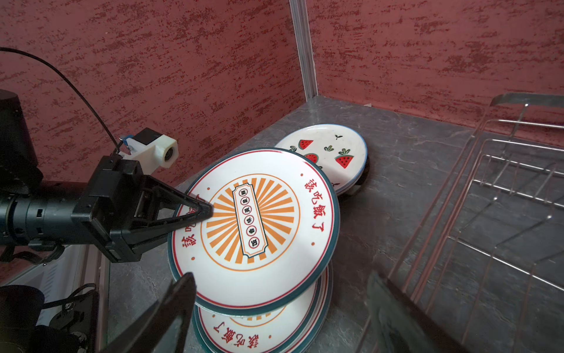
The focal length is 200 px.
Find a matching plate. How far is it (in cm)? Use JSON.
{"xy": [257, 253], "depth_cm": 19.6}
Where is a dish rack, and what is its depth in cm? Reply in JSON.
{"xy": [478, 269], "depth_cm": 23.5}
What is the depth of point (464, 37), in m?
0.36
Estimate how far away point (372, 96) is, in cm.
57.2
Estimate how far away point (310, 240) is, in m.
0.19
